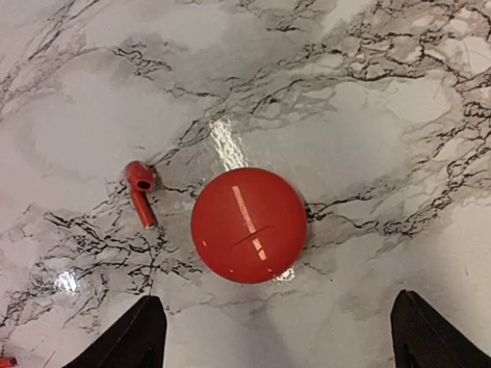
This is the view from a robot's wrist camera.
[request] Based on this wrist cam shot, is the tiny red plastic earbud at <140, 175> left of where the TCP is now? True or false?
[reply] true
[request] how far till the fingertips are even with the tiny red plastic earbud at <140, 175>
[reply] 71 mm
